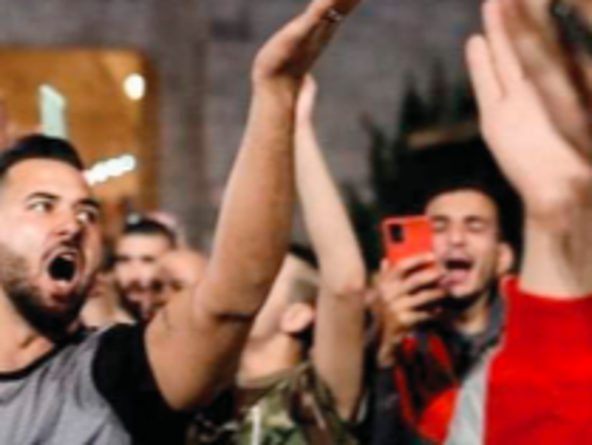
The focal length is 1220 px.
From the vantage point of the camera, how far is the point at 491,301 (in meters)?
3.94

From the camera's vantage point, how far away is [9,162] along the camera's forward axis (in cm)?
253

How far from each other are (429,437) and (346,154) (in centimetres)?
915

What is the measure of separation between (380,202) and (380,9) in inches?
90.4

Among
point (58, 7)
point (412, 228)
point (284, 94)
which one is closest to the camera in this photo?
point (284, 94)

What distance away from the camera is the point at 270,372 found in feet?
12.0

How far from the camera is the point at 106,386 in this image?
2.27 m

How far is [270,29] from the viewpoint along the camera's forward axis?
12.3 m

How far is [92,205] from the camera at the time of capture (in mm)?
2457

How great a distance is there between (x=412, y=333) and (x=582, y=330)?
2129 millimetres

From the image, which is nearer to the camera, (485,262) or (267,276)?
(267,276)

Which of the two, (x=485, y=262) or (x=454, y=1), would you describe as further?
(x=454, y=1)

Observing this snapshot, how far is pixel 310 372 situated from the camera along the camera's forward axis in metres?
3.31

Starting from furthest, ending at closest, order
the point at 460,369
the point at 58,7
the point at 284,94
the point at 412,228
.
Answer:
the point at 58,7
the point at 460,369
the point at 412,228
the point at 284,94

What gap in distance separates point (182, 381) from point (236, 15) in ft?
33.6

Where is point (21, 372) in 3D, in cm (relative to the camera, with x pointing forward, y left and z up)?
(237, 54, -30)

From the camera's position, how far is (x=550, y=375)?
157 cm

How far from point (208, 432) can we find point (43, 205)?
3.32 ft

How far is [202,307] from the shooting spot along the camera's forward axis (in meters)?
2.11

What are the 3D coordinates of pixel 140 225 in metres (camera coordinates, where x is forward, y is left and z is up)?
(4.91, 0.63, -0.01)

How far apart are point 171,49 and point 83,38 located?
92 centimetres

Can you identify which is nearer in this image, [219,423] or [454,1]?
[219,423]

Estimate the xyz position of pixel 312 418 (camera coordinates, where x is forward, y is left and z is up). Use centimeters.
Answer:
(330, -4, -51)
